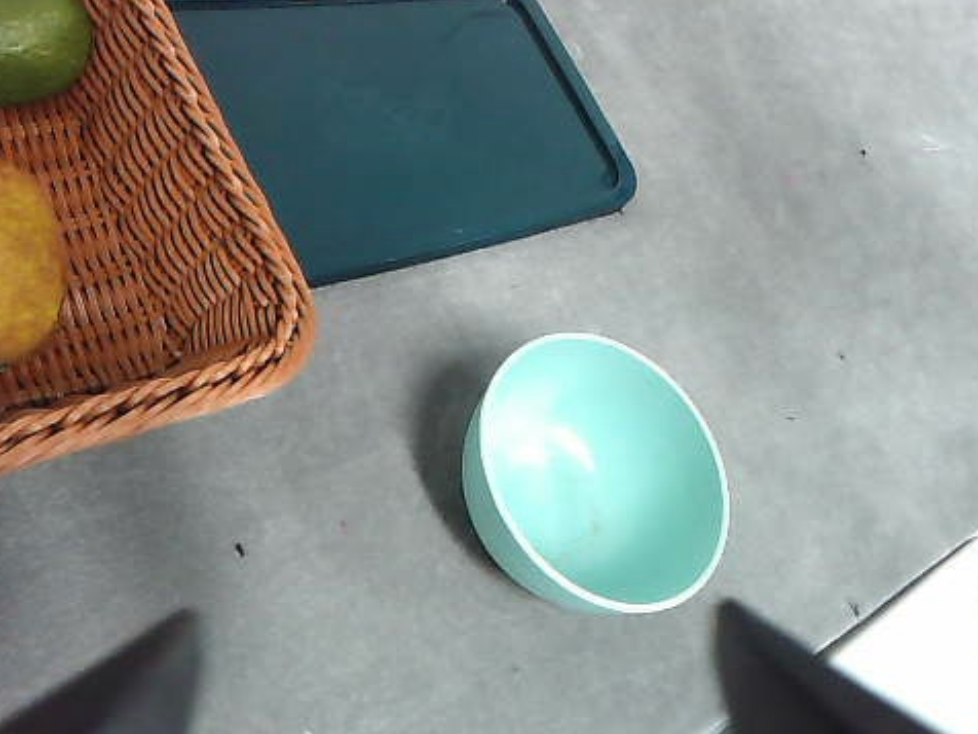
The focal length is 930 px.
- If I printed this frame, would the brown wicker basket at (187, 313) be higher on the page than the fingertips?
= yes
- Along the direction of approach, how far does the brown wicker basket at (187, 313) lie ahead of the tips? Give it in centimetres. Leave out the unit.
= 24.5
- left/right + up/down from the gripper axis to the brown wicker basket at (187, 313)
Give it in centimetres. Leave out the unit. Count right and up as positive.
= (-10.6, -2.2)
